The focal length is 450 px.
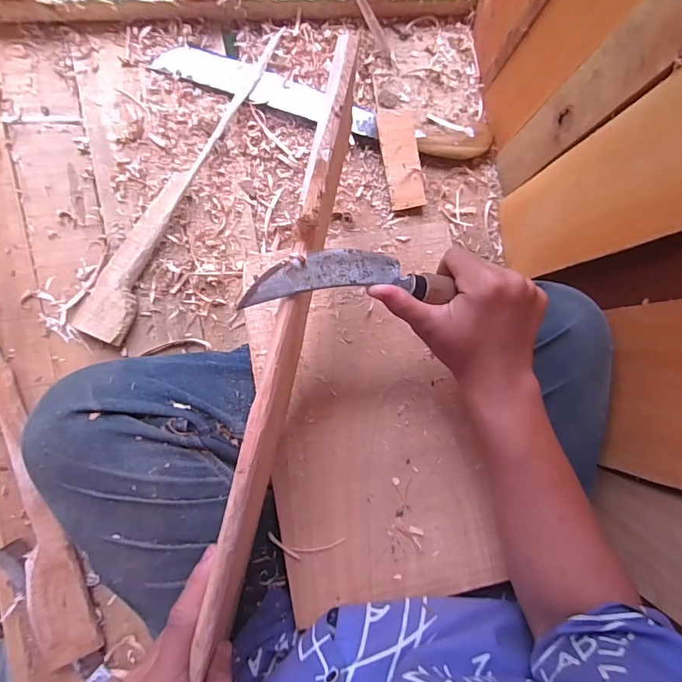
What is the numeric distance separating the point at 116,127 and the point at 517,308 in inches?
21.32

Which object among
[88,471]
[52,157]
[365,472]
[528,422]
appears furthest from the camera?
[52,157]

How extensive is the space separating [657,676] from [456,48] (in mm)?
710

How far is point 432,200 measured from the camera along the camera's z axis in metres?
0.608

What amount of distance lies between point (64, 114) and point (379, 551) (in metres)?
0.619

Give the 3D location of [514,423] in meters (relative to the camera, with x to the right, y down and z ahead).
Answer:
(0.127, 0.060, 0.309)

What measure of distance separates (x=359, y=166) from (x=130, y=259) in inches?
12.24

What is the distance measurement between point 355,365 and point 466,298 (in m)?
0.139

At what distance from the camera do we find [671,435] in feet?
1.161

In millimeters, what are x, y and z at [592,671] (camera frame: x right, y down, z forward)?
(155, 203, 253)

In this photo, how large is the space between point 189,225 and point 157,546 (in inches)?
15.12

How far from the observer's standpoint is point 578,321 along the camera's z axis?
1.276ft

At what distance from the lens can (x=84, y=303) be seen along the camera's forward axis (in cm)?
57.5

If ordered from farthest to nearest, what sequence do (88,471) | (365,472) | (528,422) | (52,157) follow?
(52,157) → (365,472) → (88,471) → (528,422)

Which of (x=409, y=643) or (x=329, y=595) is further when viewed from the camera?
(x=329, y=595)

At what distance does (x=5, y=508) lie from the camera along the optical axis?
57.7 centimetres

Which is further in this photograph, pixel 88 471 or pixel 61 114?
pixel 61 114

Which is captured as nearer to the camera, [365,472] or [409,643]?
[409,643]

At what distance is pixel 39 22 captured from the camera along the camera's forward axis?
0.578 m

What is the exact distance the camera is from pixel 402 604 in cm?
34.6

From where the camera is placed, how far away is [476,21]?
0.597 metres

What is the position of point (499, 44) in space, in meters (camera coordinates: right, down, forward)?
(0.199, -0.365, 0.541)

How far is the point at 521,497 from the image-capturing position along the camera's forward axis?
31.5cm
